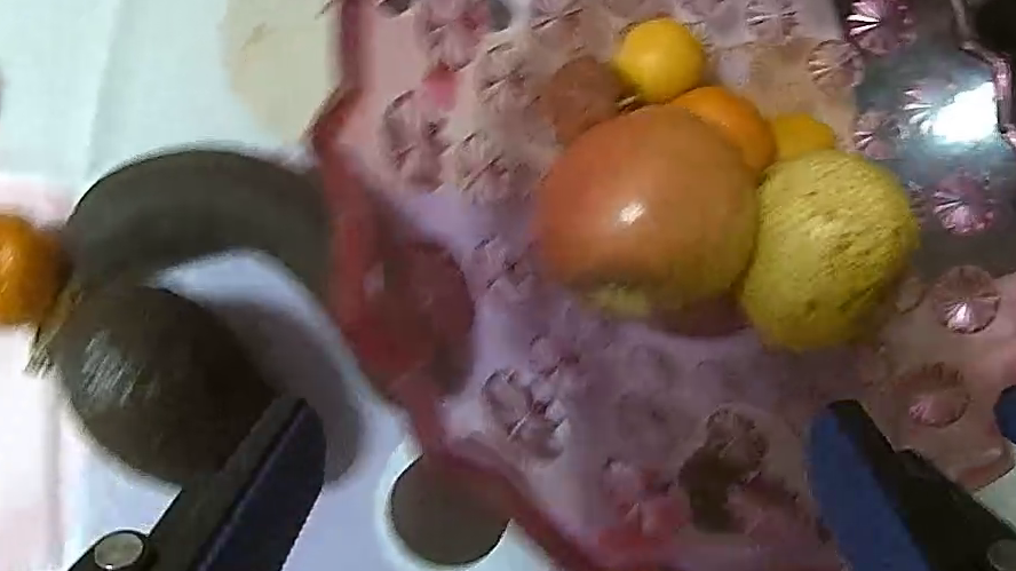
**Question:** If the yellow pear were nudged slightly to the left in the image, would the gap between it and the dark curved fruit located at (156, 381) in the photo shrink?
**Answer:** Yes.

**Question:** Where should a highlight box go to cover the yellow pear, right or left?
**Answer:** Right.

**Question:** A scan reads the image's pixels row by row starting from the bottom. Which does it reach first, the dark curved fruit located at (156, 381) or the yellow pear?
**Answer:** The dark curved fruit.

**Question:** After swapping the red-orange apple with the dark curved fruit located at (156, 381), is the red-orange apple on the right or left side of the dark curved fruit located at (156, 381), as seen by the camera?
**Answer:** Left.

